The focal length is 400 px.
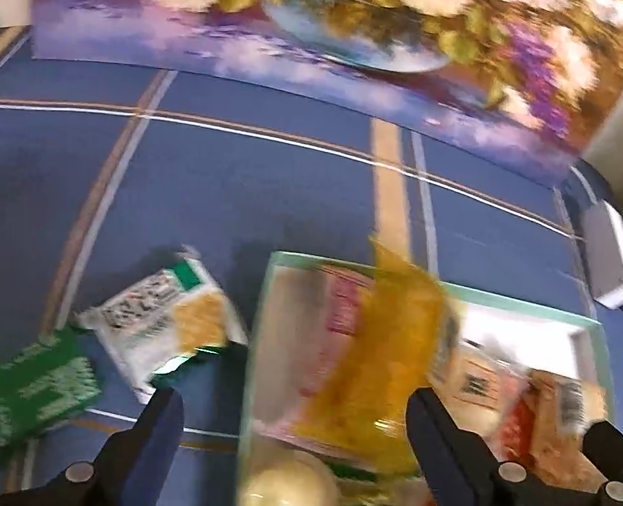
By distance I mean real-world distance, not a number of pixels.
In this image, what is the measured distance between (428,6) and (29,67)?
37.6cm

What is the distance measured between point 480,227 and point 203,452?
0.284m

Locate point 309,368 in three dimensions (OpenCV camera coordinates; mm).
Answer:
(-1, 57, 189)

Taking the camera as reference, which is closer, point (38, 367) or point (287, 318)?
point (38, 367)

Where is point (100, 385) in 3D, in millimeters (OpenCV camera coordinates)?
(-114, 70, 183)

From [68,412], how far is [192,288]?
0.092m

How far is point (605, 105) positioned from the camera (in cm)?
31.6

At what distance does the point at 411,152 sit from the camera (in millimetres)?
352

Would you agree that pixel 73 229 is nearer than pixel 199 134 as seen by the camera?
Yes

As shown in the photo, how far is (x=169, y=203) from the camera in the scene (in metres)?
0.254

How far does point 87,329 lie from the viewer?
0.177m

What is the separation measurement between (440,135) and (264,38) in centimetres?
19.2

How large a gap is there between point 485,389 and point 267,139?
0.787 feet

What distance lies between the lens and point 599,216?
36.7cm

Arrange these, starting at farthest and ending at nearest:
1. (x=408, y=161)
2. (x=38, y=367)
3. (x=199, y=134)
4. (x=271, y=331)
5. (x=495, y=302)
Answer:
1. (x=408, y=161)
2. (x=199, y=134)
3. (x=495, y=302)
4. (x=271, y=331)
5. (x=38, y=367)

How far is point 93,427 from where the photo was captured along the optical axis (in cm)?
17.1

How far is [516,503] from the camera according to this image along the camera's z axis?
6.0 centimetres

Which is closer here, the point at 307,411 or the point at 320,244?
the point at 307,411

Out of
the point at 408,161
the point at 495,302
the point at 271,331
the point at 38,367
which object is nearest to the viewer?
the point at 38,367

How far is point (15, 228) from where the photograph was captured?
0.694 ft

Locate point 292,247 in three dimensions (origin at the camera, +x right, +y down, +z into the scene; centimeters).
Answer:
(-1.2, -0.4, 26.3)

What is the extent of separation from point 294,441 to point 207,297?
8.7cm

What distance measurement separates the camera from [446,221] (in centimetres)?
31.9
